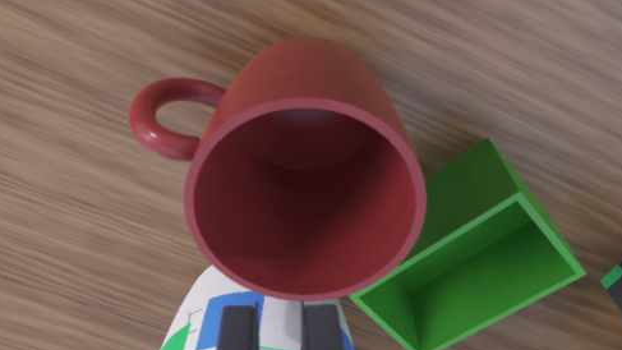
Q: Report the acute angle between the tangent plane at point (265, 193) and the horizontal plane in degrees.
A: 84°
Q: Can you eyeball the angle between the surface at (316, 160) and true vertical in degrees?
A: 90°
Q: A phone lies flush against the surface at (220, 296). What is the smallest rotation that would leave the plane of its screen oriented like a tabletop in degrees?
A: 84°
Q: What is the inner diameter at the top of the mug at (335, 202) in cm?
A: 7.6 centimetres
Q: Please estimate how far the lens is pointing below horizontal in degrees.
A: 60°
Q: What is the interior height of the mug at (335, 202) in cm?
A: 8.5 centimetres
